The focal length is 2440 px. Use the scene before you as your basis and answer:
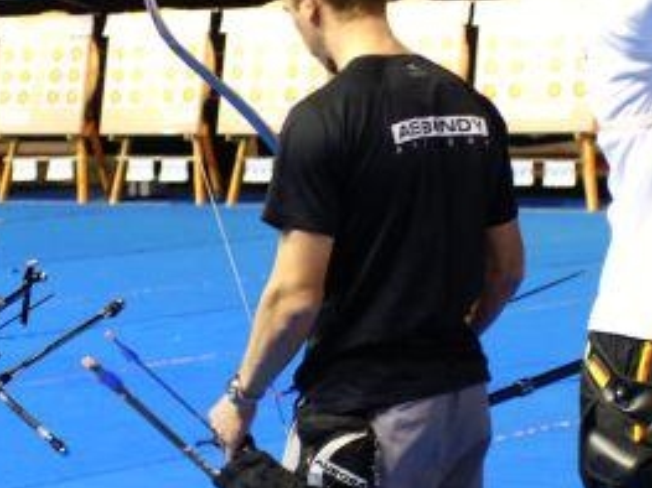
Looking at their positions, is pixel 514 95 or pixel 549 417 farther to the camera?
pixel 514 95

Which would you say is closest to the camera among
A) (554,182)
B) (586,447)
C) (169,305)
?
(586,447)

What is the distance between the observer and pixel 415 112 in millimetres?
3545

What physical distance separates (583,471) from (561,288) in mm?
7685

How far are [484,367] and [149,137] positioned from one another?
13233 millimetres

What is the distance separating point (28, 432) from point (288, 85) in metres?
7.20

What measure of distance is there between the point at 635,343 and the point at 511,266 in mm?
408

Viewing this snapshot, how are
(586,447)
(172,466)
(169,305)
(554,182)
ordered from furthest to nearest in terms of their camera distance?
1. (554,182)
2. (169,305)
3. (172,466)
4. (586,447)

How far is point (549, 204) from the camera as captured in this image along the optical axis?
14.9m

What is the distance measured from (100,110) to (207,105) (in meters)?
1.01

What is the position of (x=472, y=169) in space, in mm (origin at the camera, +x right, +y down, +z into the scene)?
(216, -110, 3617)

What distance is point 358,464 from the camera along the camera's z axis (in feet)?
11.7

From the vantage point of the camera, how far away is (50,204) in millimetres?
16125

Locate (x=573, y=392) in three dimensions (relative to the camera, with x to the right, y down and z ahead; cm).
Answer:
(85, 51, 846)

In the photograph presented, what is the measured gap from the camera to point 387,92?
3.54m

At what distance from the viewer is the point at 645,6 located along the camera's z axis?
320 centimetres

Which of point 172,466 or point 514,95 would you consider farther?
point 514,95

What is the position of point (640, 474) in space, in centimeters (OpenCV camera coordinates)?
(42, 31, 331)

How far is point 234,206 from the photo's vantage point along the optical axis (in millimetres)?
15224

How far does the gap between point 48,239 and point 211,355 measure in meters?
4.63

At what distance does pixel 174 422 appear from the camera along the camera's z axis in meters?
8.27

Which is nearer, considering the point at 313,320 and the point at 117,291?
the point at 313,320

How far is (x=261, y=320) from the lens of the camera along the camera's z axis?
3.49 meters
